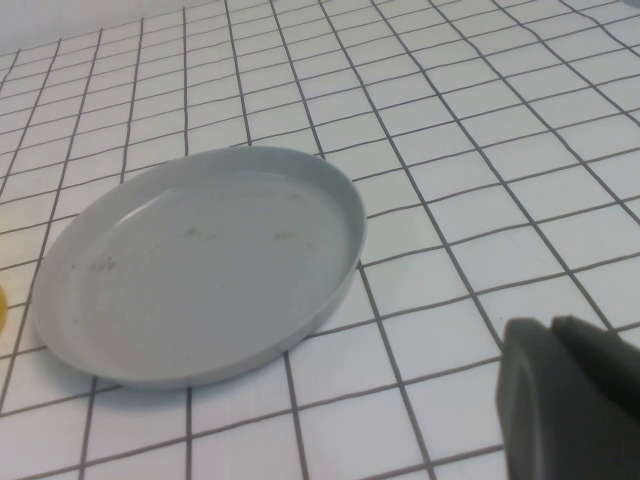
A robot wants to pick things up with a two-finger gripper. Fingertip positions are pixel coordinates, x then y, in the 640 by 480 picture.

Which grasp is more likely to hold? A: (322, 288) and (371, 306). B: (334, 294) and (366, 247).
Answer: A

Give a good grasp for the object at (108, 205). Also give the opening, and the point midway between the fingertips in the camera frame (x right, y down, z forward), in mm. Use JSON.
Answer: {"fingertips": [[323, 259], [380, 281]], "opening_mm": 38, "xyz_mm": [18, 9, 328]}

